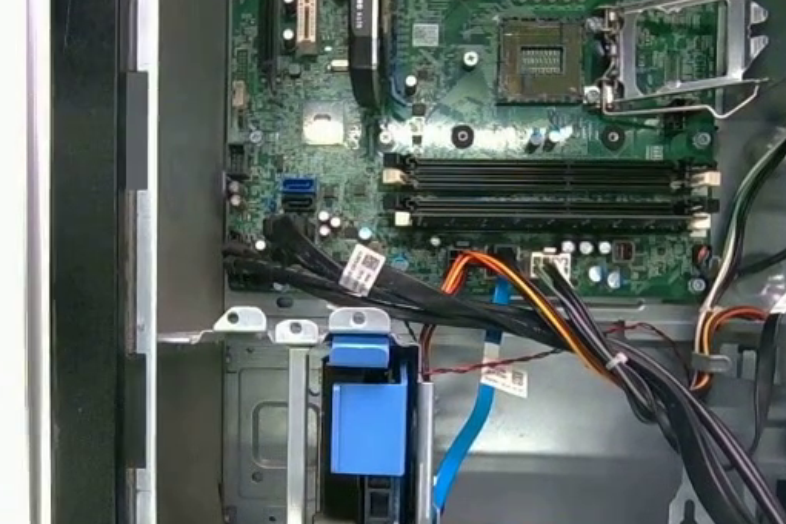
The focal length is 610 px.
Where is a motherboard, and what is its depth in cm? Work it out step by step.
Position in the image: (419, 112)
Opposite edges: (227, 124), (715, 135)
Apparent size = √((715 - 227)² + (135 - 124)²) = 488 px
Actual size ≈ 24.7 cm
Depth = focal length · actual size / apparent size = 610 · 24.7 / 488 = 30.9 cm
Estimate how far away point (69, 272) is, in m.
0.16
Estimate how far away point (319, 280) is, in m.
0.26
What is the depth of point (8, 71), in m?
0.34
